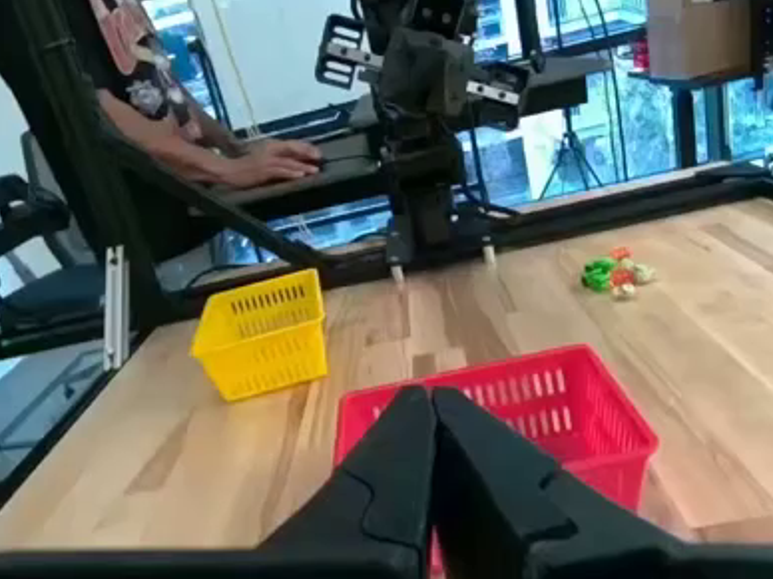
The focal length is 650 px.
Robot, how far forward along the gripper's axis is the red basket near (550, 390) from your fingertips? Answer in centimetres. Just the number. 24.7
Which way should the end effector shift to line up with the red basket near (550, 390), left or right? right
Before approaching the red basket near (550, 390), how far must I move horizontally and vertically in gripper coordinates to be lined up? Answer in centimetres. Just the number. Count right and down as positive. [9.4, 13.0]
